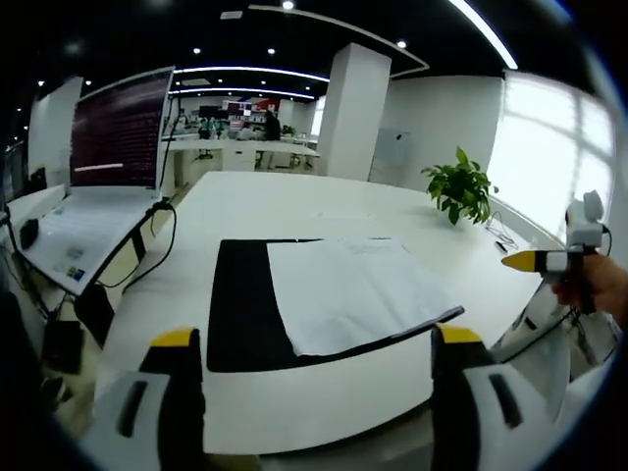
### the depth at the point at (351, 113)? Measure in inches. Answer in JSON.
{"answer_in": 101}

### Report the depth value at the folder seen at (240, 305). Measure in inches. Answer in JSON.
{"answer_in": 12}

### Please tell me the depth of the point at (269, 210) as seen from the camera. Measure in inches. Answer in JSON.
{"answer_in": 26}

### What's the depth of the point at (424, 97) in this frame? Measure in inches. Answer in JSON.
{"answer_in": 101}

### How far does the camera sit from the point at (463, 340)? Measure in inches. Answer in JSON.
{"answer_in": 3}

### Could you work out the distance between the folder seen at (240, 305) and the point at (403, 180)? Measure in inches. Answer in JSON.
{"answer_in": 138}

